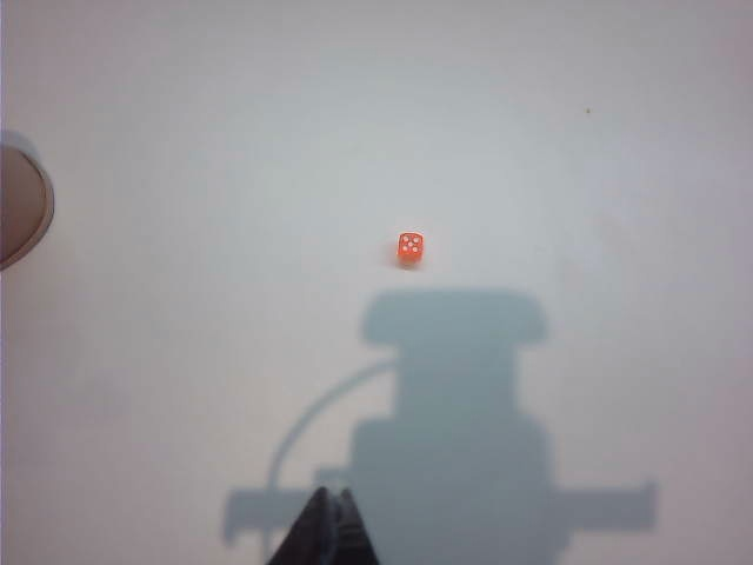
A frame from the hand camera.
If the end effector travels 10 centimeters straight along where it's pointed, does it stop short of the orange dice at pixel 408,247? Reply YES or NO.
YES.
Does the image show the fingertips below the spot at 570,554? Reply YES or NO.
NO.
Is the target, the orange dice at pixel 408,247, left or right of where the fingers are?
Right.
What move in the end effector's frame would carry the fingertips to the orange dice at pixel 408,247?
1.8 centimeters right, 4.3 centimeters down and 17.4 centimeters forward.
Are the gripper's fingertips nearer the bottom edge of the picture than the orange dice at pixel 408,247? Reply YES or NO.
YES.
